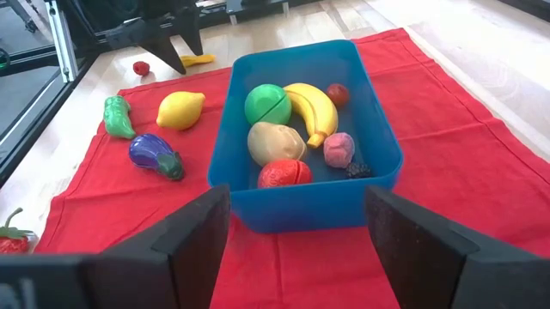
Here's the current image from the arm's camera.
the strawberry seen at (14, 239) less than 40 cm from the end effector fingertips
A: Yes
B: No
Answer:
A: Yes
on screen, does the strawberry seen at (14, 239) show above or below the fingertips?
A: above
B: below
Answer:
B: below
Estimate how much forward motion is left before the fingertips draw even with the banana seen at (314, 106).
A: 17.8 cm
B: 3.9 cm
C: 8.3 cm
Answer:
A: 17.8 cm
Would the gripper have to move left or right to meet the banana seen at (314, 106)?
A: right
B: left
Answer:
A: right
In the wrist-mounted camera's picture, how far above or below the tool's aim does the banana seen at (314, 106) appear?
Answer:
Up: 0.2 cm
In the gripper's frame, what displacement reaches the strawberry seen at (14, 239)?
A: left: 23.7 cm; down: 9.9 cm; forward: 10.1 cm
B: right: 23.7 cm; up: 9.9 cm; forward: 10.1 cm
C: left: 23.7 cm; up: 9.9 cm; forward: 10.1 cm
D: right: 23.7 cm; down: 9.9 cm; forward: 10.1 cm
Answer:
A: left: 23.7 cm; down: 9.9 cm; forward: 10.1 cm
